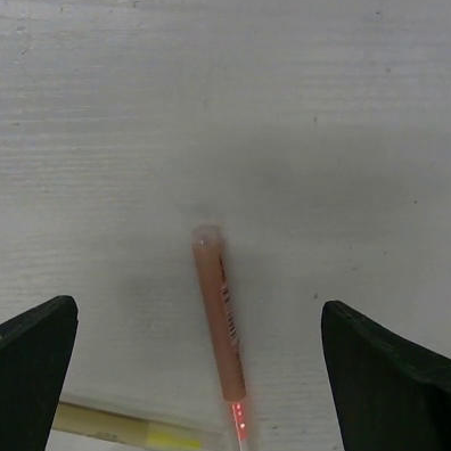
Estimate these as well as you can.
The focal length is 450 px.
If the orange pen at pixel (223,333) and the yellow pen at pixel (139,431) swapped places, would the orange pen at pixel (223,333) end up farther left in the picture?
yes
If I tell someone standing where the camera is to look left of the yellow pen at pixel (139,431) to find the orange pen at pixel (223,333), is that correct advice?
no
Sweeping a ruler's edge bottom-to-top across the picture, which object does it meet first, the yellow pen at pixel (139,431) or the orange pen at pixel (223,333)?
the yellow pen
